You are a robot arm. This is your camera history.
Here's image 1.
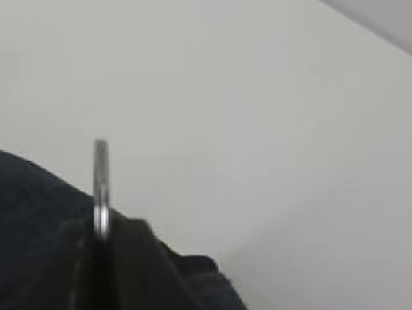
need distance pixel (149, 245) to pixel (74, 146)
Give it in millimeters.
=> I get 299 millimeters.
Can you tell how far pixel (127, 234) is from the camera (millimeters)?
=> Around 109 millimeters.
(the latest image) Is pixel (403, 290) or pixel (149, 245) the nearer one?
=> The closer one is pixel (149, 245).
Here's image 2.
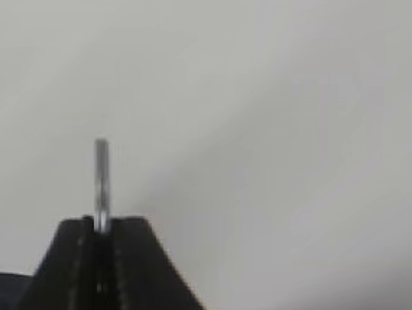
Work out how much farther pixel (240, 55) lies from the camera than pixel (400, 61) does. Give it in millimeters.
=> Pixel (240, 55) is farther by 55 millimeters.
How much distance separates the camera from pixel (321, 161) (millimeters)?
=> Its depth is about 335 millimeters.
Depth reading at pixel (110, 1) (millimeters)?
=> Around 486 millimeters.
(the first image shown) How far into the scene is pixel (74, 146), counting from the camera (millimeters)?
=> Its depth is about 396 millimeters.
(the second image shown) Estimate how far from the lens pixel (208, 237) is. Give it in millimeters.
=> Depth: 348 millimeters.
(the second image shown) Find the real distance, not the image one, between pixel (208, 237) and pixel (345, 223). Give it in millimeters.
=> My estimate is 67 millimeters.
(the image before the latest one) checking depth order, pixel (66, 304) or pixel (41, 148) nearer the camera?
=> Pixel (66, 304), by the look of it.
